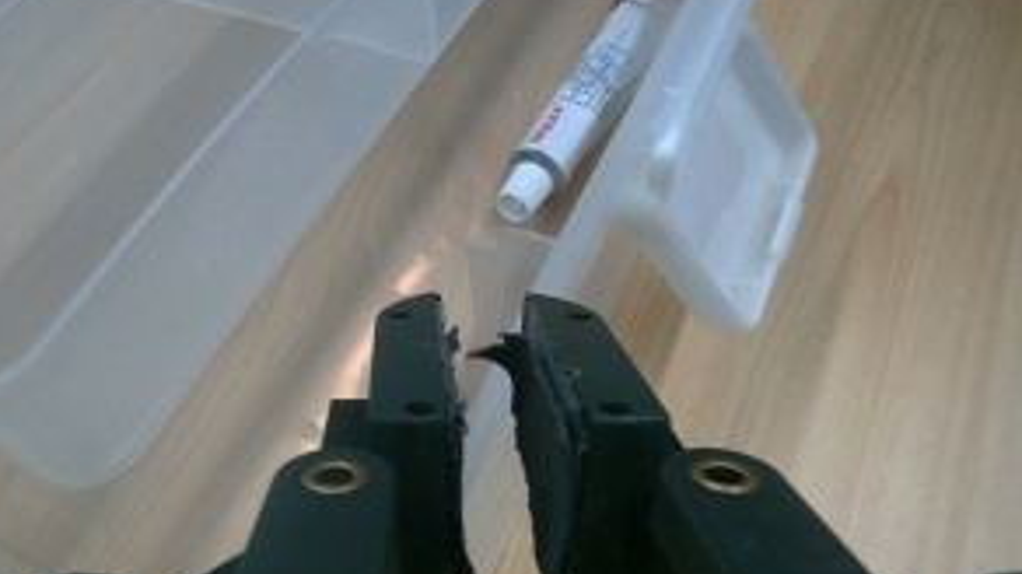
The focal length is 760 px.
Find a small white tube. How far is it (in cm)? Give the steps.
Position in the image: (575, 106)
Opposite edges: (556, 94), (603, 124)
Apparent size = √((603 - 556)² + (124 - 94)²) = 56 px
Real size ≈ 2.0 cm
Distance = focal length × real size / apparent size = 760 × 2.0 / 56 = 27.1 cm
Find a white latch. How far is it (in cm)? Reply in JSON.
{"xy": [736, 176], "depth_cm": 18.9}
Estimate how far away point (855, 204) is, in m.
0.259
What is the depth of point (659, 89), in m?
0.159
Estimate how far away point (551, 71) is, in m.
0.310
